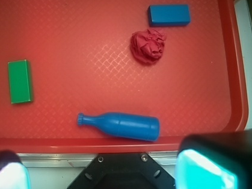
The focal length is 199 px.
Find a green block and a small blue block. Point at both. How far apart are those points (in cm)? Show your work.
Green block: pixel (20, 82), depth ~ 30.2 cm
Small blue block: pixel (169, 15), depth ~ 31.5 cm
Difference across the image ~ 25.7 cm
Depth difference = 31.5 - 30.2 = 1.3 cm
Total distance = sqrt(difference across the image**2 + depth difference**2) = sqrt(25.7**2 + 1.3**2) = 25.7 cm
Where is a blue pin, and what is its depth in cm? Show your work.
Position in the image: (120, 126)
Edge pixels: (77, 119), (159, 130)
Apparent size = sqrt((159 - 77)**2 + (130 - 119)**2) = 83 px
Physical size ~ 11.7 cm
Distance = focal length * physical size / apparent size = 199 * 11.7 / 83 = 28.1 cm
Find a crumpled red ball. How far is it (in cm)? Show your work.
Position in the image: (148, 46)
Edge pixels: (145, 64), (149, 29)
Apparent size = sqrt((149 - 145)**2 + (64 - 29)**2) = 35 px
Physical size ~ 5.7 cm
Distance = focal length * physical size / apparent size = 199 * 5.7 / 35 = 32.4 cm
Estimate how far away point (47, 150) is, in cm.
28.1
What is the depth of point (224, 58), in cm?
31.8
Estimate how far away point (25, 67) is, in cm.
30.4
